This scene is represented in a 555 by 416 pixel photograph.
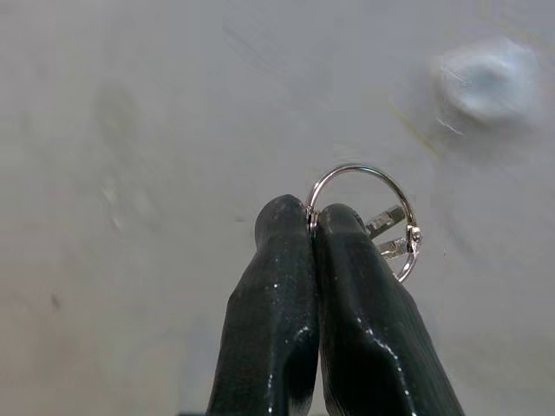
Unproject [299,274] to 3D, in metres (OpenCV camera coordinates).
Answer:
(0.004, 0.013, 0.065)

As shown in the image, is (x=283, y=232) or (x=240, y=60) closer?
(x=283, y=232)

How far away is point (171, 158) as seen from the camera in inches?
11.77

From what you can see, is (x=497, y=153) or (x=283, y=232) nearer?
(x=283, y=232)

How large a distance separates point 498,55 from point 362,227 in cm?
16.7

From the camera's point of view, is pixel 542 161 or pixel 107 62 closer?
pixel 542 161

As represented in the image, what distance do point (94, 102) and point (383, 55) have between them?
269 mm

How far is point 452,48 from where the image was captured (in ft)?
0.649

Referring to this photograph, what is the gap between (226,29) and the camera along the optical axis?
26.2cm

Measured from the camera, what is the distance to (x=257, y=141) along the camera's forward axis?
261mm

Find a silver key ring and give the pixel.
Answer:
(365, 217)

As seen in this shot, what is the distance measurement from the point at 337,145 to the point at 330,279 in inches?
7.00

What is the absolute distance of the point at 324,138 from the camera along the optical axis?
0.238 metres

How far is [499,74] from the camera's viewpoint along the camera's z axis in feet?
0.619

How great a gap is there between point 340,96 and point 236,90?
81 millimetres

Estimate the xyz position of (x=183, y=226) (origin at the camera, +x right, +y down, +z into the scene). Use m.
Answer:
(-0.081, 0.018, 0.300)

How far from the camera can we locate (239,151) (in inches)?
10.55

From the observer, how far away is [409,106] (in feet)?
0.698
